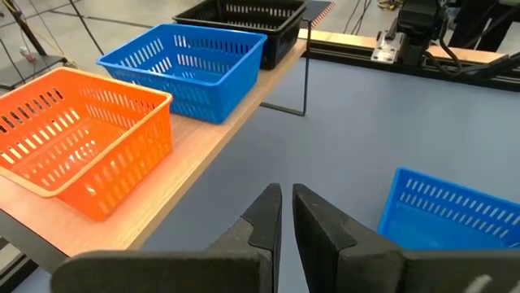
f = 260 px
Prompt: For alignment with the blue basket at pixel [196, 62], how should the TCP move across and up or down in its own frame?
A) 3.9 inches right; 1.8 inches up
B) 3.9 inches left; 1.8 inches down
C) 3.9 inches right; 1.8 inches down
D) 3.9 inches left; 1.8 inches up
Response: D)

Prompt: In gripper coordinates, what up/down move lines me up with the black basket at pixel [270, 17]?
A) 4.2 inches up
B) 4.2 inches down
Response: A)

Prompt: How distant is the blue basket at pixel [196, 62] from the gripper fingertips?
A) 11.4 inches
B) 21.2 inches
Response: A)

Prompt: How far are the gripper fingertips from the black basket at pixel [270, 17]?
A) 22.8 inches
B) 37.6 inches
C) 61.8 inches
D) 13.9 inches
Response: D)

